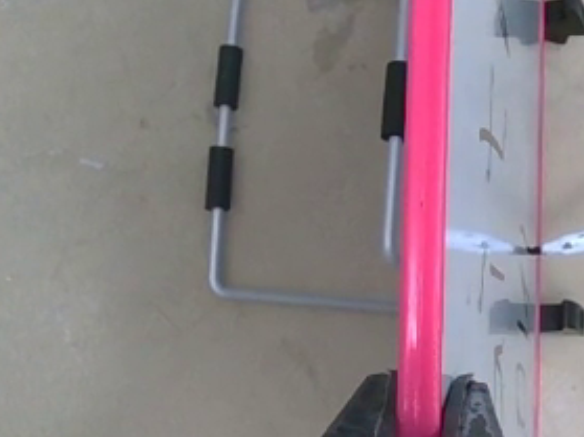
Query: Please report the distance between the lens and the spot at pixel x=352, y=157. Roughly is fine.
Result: 16 inches.
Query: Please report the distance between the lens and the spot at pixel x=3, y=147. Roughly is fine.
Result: 15 inches.
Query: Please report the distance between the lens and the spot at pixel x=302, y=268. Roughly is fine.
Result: 16 inches.
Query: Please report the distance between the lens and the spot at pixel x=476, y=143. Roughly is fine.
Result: 6 inches.
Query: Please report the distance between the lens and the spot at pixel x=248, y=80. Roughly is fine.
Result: 16 inches.
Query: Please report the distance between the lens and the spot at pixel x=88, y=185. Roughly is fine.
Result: 15 inches.
